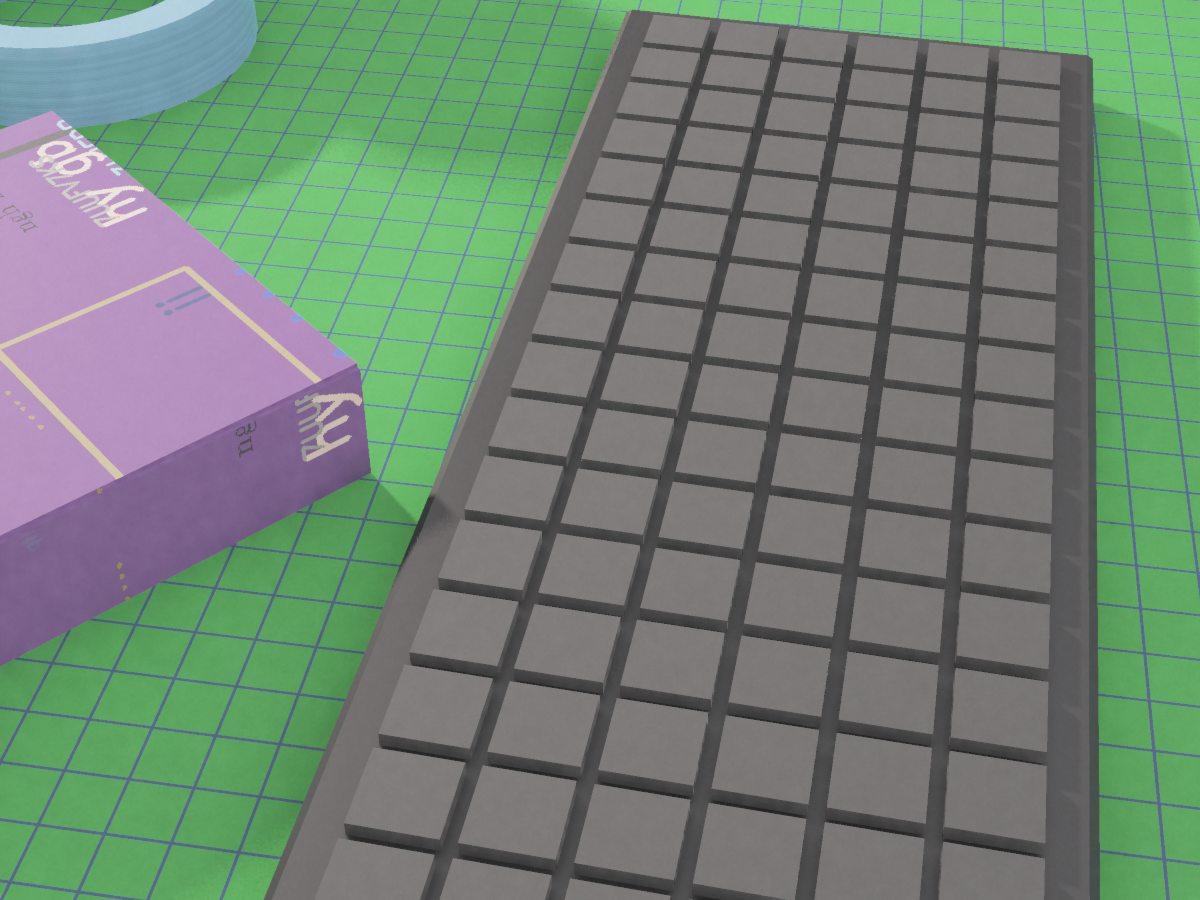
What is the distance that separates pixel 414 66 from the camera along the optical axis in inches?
20.05

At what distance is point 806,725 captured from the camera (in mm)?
308

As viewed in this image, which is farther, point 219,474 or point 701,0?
point 701,0

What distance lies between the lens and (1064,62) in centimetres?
48.4

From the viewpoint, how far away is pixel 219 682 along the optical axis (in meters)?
0.334

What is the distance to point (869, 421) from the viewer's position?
1.214ft

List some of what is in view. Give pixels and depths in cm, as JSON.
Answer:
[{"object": "keyboard", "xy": [759, 505], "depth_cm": 35.1}]

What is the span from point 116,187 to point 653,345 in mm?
130

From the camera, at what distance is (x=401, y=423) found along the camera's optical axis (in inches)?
15.38

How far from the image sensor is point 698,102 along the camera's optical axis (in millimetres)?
462

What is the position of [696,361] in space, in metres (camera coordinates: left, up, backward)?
(-0.021, 0.019, -0.385)

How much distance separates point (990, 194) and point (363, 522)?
17.3 cm

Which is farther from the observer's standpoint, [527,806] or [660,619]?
[660,619]

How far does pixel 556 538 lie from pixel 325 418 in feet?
0.186

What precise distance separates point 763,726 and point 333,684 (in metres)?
0.083

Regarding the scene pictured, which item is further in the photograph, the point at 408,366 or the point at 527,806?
the point at 408,366

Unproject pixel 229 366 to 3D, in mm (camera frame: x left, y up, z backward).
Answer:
(74, 17, -359)

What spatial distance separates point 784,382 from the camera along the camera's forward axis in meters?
0.380
